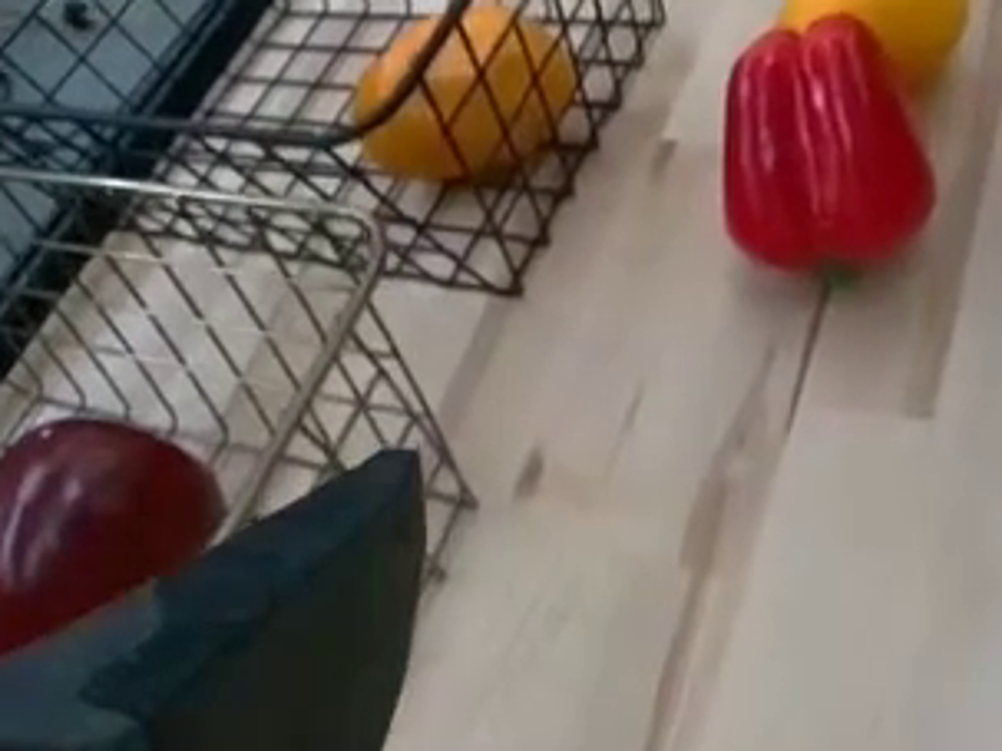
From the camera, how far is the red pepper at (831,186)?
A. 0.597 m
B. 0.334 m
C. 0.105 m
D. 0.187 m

B.

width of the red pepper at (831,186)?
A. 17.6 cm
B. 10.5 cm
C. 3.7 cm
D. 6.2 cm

D.

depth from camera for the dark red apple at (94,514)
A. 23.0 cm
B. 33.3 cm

B.

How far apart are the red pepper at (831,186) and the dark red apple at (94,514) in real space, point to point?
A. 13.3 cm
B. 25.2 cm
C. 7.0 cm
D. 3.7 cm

B.

